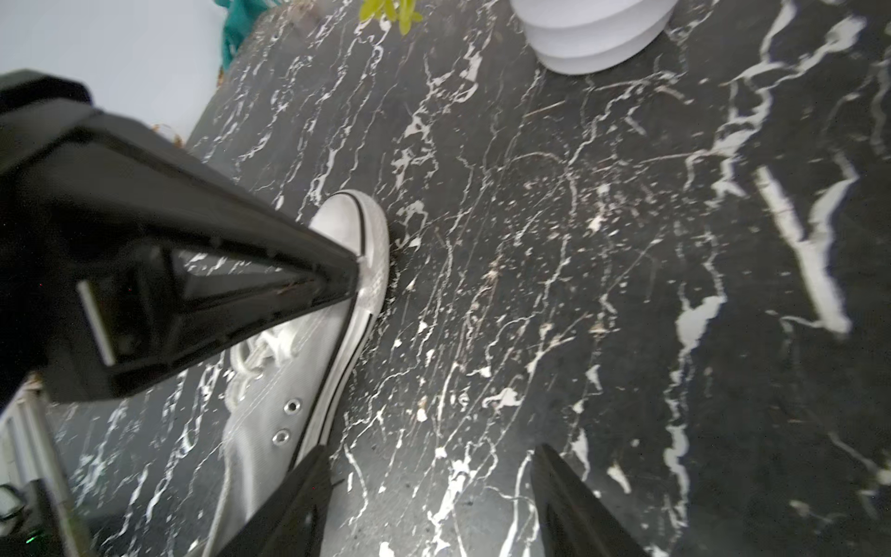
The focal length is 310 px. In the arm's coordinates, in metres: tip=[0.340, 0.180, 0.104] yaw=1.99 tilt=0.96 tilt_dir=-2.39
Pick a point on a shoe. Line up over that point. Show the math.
Shoe: at (292, 364)
Where the gripper would land: (514, 450)
Gap right in the picture ≈ -0.126 m
Gap up in the picture ≈ 0.044 m
Picture right, in the arm's axes = (cos(yaw), sin(yaw)) = (cos(1.99), sin(1.99)) = (-0.407, 0.913)
Picture up, in the arm's axes = (-sin(yaw), cos(yaw)) = (-0.913, -0.407)
Move = gap right × picture right + gap up × picture up = -0.126 × (-0.407, 0.913) + 0.044 × (-0.913, -0.407) = (0.011, -0.133) m
Goal = tip + move = (0.340, 0.180) + (0.011, -0.133) = (0.351, 0.047) m
Distance to move = √(0.011² + (-0.133)²) = 0.133 m
Already lined up (within 0.02 m)? 0.133 ≥ 0.02, so no
